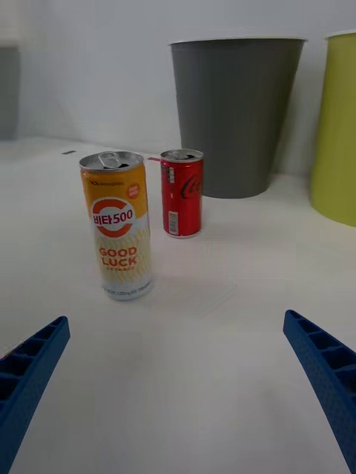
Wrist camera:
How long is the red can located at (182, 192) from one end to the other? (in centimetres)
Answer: 11.3cm
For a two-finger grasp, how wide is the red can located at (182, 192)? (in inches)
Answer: 2.0in
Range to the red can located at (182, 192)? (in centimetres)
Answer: 34.8cm
